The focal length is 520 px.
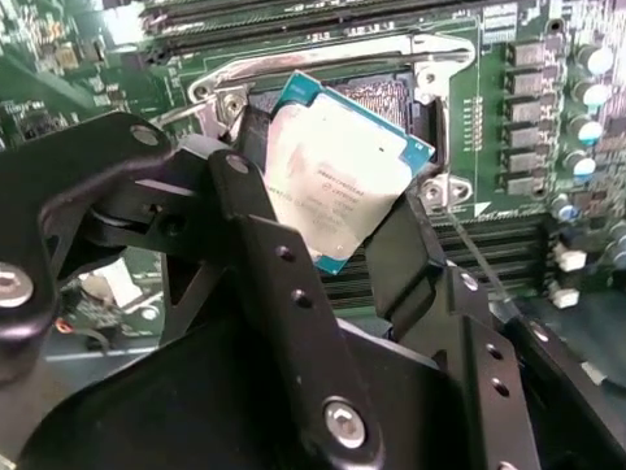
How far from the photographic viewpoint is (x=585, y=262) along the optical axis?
0.769 feet

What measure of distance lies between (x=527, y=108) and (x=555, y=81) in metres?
0.015

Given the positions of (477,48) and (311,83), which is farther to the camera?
(477,48)

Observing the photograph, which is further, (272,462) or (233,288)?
(233,288)

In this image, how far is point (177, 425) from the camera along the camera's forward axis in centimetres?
6.3

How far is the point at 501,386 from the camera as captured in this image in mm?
91

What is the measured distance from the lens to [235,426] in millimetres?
67

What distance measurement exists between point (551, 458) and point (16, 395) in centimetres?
9.2

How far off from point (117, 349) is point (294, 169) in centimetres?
16.2

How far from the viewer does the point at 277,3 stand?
167 millimetres

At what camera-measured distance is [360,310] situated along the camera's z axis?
0.248m

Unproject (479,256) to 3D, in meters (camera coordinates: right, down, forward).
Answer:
(0.073, 0.009, 0.229)

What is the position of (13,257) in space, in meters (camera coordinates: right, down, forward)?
(-0.040, 0.003, 0.067)

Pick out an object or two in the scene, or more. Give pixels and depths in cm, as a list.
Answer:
- open socket (388,96): 18.6 cm
- cpu (346,178): 14.9 cm

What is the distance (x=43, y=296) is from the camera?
2.57 inches

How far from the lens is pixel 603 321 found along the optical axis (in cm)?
23.1

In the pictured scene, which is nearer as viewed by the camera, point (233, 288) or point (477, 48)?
point (233, 288)

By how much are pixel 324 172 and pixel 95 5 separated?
101 millimetres
